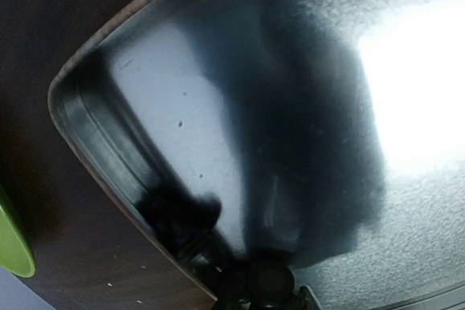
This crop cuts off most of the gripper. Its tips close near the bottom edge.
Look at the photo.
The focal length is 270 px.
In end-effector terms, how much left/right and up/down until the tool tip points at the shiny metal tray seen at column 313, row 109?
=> Adjust 1.1 cm to the right and 7.0 cm up.
